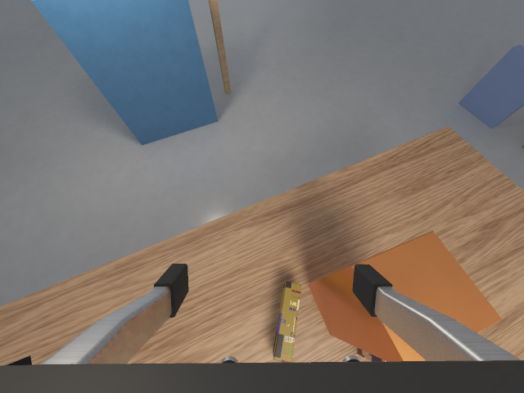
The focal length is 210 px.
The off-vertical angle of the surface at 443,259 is 90°.
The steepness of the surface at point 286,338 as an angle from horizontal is 0°.
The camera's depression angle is 63°.
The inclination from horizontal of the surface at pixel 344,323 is 90°.
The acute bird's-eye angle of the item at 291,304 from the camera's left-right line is 77°.
